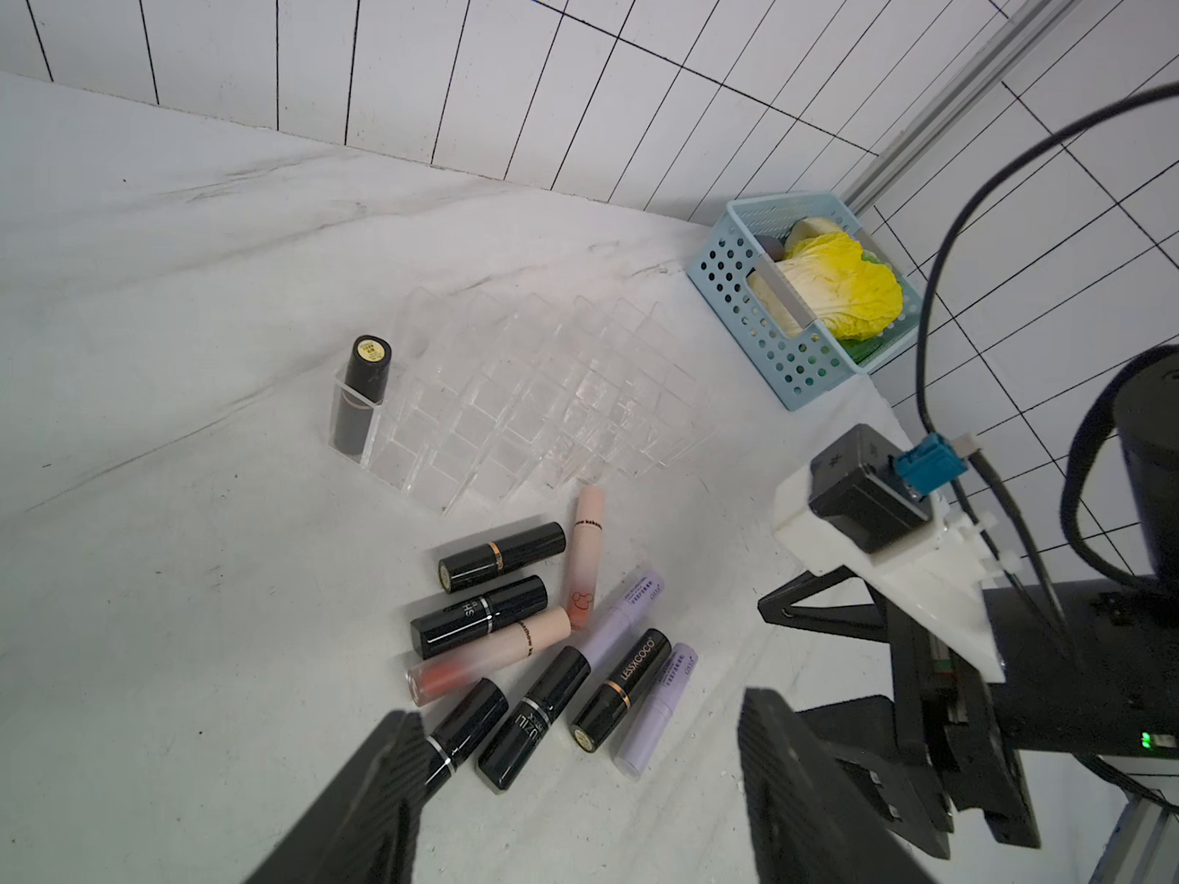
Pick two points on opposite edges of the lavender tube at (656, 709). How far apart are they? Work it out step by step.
True size ≈ 8.3 cm
Edge pixels: (624, 773), (689, 647)
Size in the image = √((689 - 624)² + (773 - 647)²) = 142 px
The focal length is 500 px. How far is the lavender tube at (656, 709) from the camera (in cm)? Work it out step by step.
Distance from the camera = focal length · true size / size in the image = 500 · 8.3 / 142 = 29.2 cm
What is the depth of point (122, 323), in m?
0.270
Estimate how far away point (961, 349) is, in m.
0.636
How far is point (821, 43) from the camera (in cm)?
50.3
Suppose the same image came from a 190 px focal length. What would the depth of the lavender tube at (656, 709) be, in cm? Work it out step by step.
Distance from the camera = focal length · true size / size in the image = 190 · 8.3 / 142 = 11.1 cm
